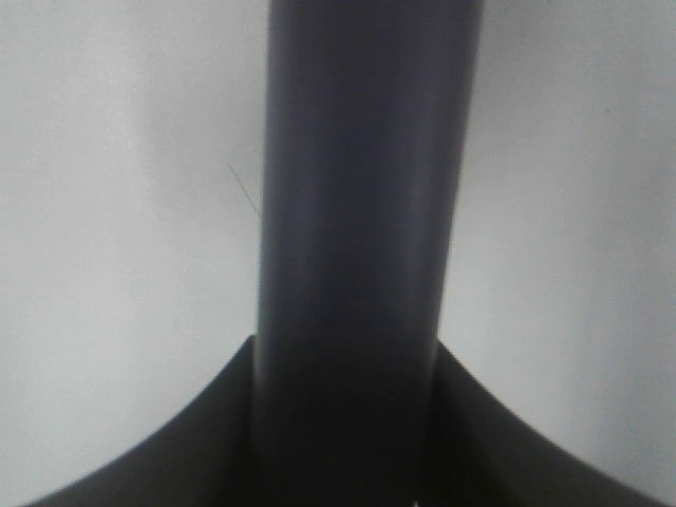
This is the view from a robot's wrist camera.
Need depth of the spot at pixel (48, 307) from the camera. 172 mm
For the spot at pixel (513, 292) and the spot at pixel (97, 161), how much farther from the camera is the first? 35 mm
How far away does the spot at pixel (644, 35) sit from the point where this was shot? 160 mm
Tell me which of the spot at pixel (630, 226) and the spot at pixel (646, 406) is more distant from the lens. the spot at pixel (646, 406)
Need depth of the spot at pixel (582, 29) from the camera. 157 mm
Quick check: how far is the spot at pixel (646, 406) from the spot at pixel (48, 307)? 231 mm
